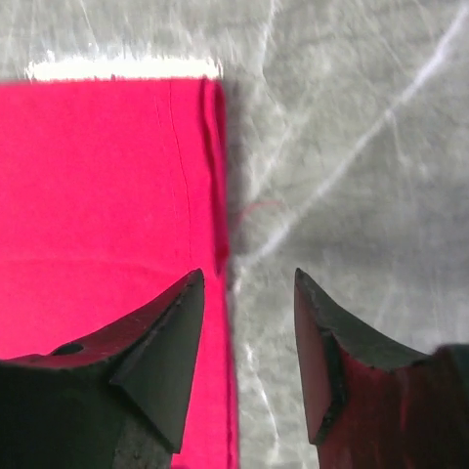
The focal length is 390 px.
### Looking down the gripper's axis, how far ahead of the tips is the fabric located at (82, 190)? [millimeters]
Around 49 millimeters

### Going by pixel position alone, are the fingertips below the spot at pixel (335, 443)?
No

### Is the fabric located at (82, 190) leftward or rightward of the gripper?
Left

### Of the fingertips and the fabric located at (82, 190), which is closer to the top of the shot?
The fabric located at (82, 190)

